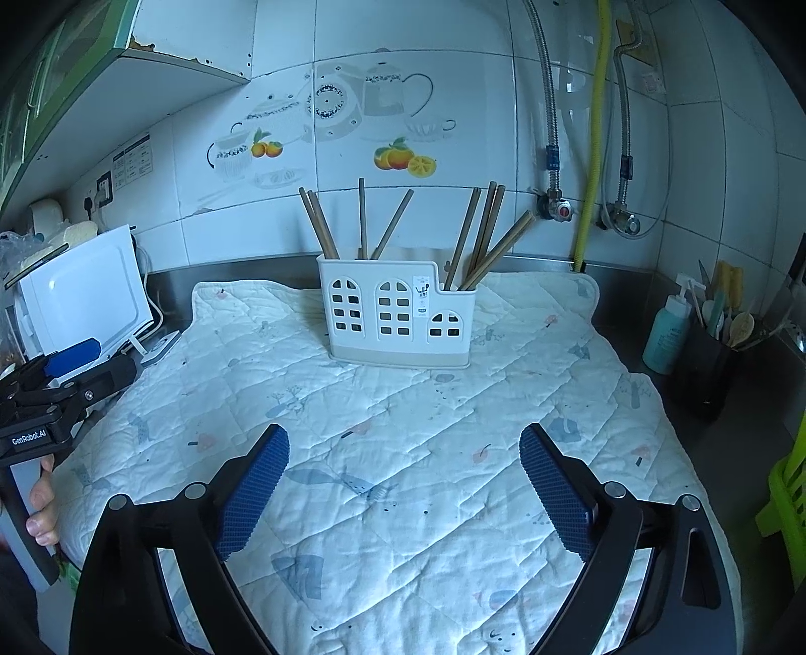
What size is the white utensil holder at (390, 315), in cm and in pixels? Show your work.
Actual span ~ 18.6 cm
Edges: (325, 309), (472, 317)
Span in pixels = sqrt((472 - 325)**2 + (317 - 309)**2) = 147 px
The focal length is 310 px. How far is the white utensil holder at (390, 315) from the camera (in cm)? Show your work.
Depth = focal length * actual span / span in pixels = 310 * 18.6 / 147 = 39.2 cm
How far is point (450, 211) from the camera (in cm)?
46.9
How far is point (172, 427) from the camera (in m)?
0.294
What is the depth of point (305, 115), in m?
0.396
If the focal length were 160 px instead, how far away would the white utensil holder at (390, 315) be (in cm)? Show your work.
Depth = focal length * actual span / span in pixels = 160 * 18.6 / 147 = 20.2 cm
